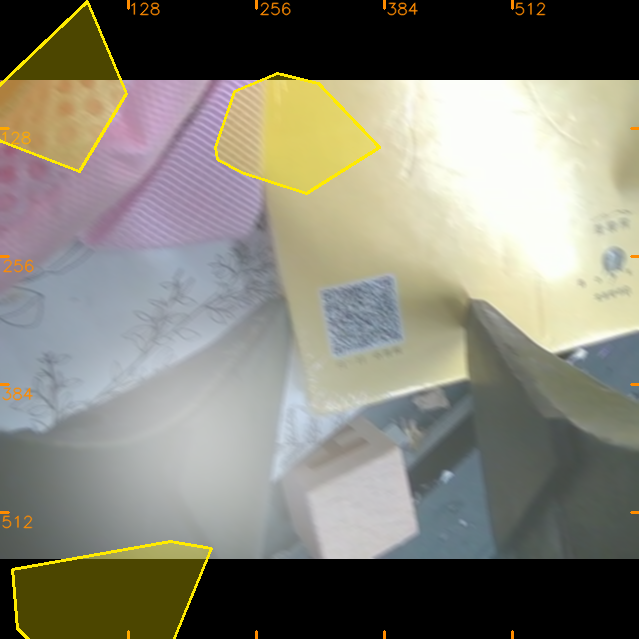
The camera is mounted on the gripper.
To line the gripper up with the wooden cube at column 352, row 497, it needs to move 8 millimetres left.
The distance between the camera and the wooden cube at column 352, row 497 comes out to 160 millimetres.
